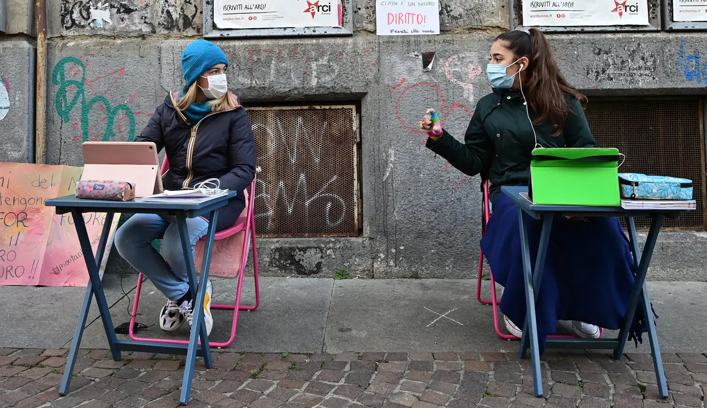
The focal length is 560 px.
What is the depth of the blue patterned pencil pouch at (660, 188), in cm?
227.3
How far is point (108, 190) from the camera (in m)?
2.42
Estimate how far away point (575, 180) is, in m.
2.35
